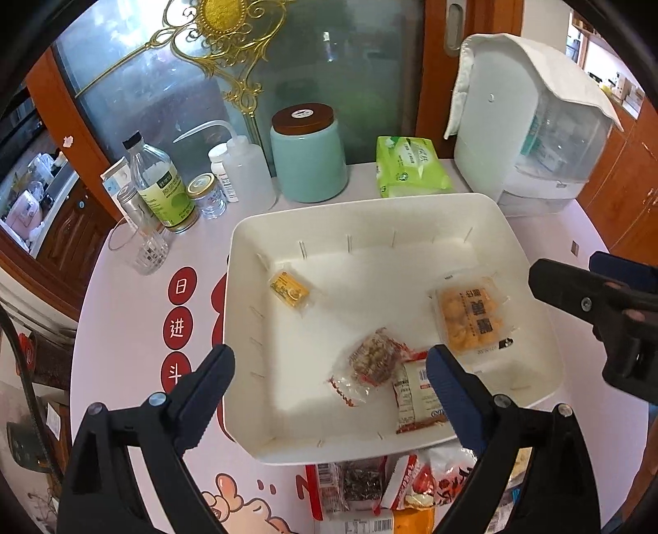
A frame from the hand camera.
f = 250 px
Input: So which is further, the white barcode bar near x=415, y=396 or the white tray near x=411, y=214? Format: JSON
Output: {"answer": "white tray"}
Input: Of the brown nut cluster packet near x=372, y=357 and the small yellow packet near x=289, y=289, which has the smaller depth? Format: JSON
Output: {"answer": "brown nut cluster packet"}
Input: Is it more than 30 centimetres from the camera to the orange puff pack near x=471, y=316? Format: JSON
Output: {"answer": false}
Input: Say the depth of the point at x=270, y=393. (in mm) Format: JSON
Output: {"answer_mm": 252}
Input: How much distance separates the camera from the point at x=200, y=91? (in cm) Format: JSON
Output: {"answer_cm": 28.5}
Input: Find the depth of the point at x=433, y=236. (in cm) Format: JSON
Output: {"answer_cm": 31.9}
